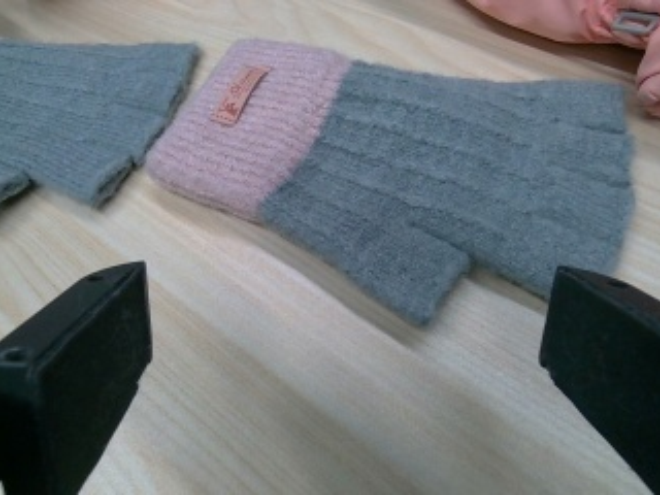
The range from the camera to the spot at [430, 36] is 20.5 cm.
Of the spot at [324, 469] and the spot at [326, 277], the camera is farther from the spot at [326, 277].
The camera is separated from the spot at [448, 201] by 14.7 cm.
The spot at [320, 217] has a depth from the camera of 14.7 cm.
